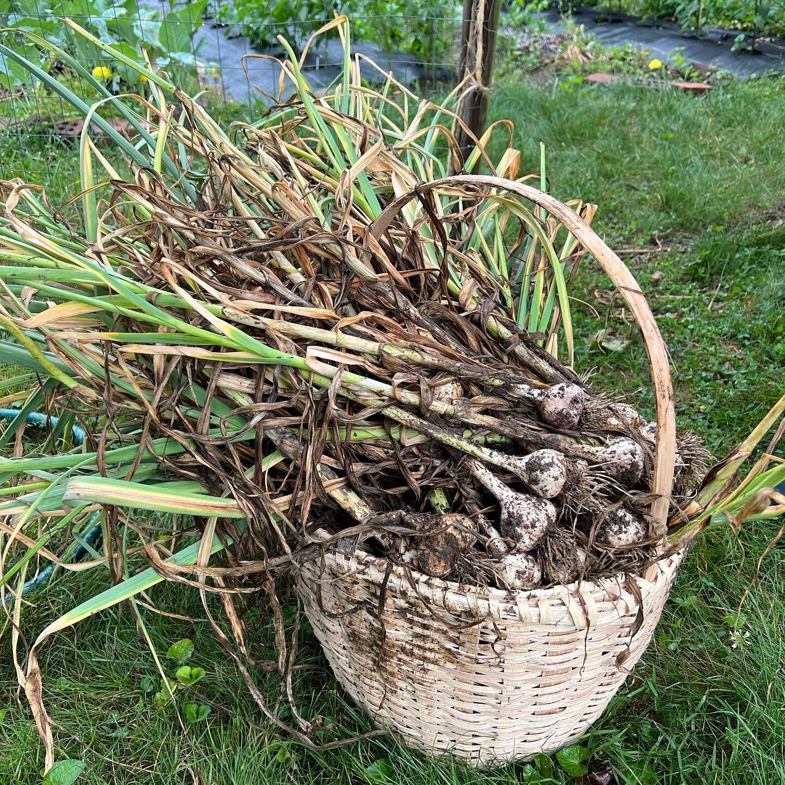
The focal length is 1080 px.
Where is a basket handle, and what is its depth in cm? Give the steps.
Location: (621, 284)
Edge pixels: (476, 174), (674, 460)
Size in the image = √((674 − 476)² + (460 − 174)²) = 348 px
Physical size ≈ 34.4 cm
Distance = focal length × physical size ÷ size in the image = 1080 × 34.4 ÷ 348 = 106.8 cm
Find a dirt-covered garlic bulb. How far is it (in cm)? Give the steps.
Location: (518, 511)
Edge pixels: (473, 462), (542, 538)
Size in the image = √((542 − 473)² + (538 − 462)²) = 103 px
Physical size ≈ 10.3 cm
Distance = focal length × physical size ÷ size in the image = 1080 × 10.3 ÷ 103 = 108.0 cm
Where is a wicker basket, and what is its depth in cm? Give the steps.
Location: (490, 632)
Edge pixels: (439, 749), (627, 269)
Size in the image = √((627 − 439)² + (749 − 269)²) = 516 px
Physical size ≈ 53.1 cm
Distance = focal length × physical size ÷ size in the image = 1080 × 53.1 ÷ 516 = 111.1 cm
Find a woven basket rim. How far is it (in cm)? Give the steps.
Location: (494, 592)
Edge pixels: (327, 565), (670, 574)
Size in the image = √((670 − 327)² + (574 − 565)²) = 343 px
Physical size ≈ 33.6 cm
Distance = focal length × physical size ÷ size in the image = 1080 × 33.6 ÷ 343 = 105.8 cm
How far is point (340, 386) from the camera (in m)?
1.110
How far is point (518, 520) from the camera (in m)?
1.087
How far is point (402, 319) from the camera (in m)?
1.208
